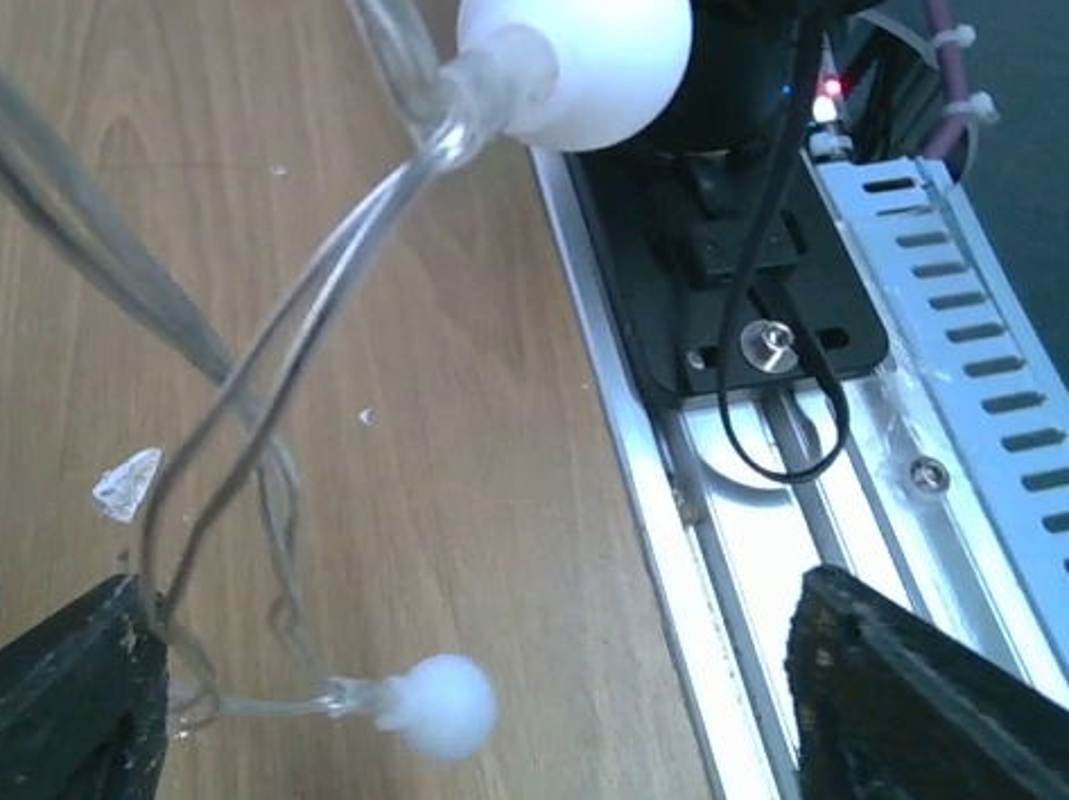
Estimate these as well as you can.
[request] Quick check: width of the white bulb at (439, 706)? (in inches) A rough figure will do.
[reply] 1 in
[request] Please tell me the depth of the white bulb at (439, 706) as seen from the camera. (in inches) A rough figure will do.
[reply] 8 in
